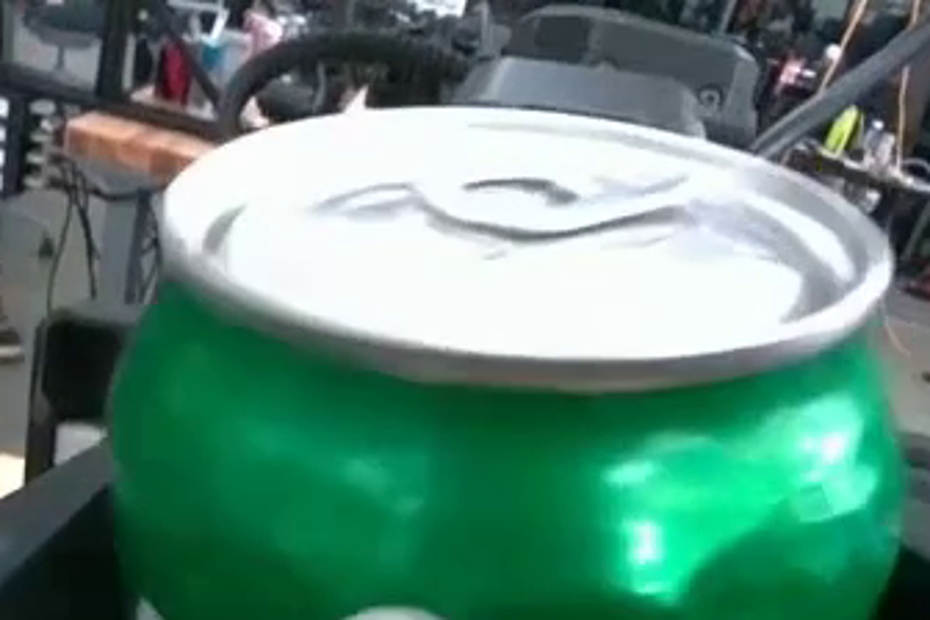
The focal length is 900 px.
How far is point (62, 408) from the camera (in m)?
0.17
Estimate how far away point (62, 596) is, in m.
0.08
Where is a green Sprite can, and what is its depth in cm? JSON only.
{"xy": [505, 435], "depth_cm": 5.4}
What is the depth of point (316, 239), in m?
0.07
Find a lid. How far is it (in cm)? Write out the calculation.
Pixel: (485, 244)
Edge pixels: (161, 226), (890, 270)
Size in pixels = √((890 - 161)² + (270 - 226)²) = 730 px
Real size ≈ 5.2 cm
Distance from the camera = focal length × real size / size in pixels = 900 × 5.2 / 730 = 6.4 cm
